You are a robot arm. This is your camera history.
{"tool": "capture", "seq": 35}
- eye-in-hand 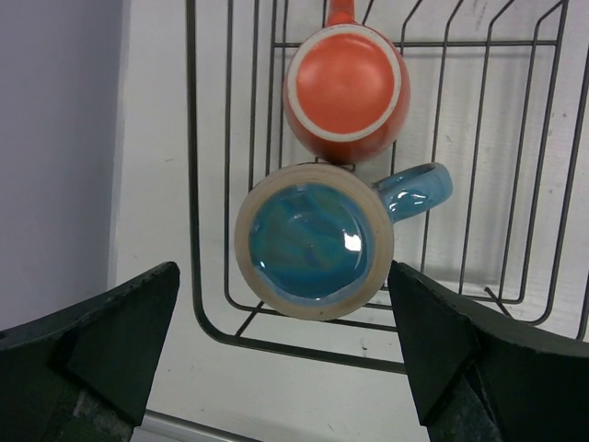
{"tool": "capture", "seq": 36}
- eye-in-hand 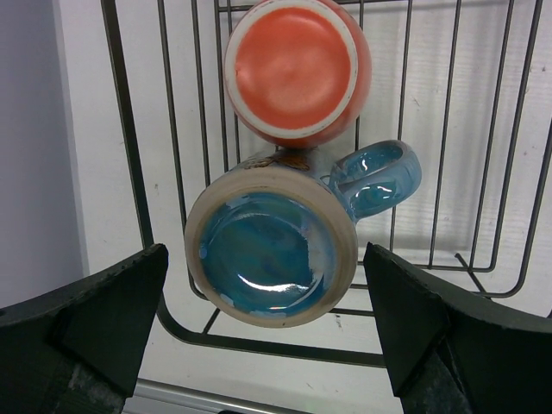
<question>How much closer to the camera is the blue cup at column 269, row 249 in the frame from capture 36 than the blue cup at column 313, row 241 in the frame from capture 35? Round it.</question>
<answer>3 cm</answer>
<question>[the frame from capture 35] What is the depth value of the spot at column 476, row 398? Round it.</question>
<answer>7 cm</answer>
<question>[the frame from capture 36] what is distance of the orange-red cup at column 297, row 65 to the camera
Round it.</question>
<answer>14 cm</answer>
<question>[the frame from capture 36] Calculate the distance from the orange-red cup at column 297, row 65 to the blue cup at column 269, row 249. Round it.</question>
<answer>8 cm</answer>
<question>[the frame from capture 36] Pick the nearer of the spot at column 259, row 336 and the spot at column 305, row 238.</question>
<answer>the spot at column 305, row 238</answer>
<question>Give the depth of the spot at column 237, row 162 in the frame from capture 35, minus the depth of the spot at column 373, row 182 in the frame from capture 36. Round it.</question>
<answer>17 cm</answer>
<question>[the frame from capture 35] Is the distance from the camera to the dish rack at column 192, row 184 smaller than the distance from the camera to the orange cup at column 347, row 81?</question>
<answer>no</answer>
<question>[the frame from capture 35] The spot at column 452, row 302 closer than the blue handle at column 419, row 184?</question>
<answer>yes</answer>
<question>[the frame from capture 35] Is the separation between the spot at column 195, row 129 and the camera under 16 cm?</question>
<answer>no</answer>
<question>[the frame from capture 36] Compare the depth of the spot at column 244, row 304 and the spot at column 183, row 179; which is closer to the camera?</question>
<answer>the spot at column 244, row 304</answer>
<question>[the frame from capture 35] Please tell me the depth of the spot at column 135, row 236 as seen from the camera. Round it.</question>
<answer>36 cm</answer>
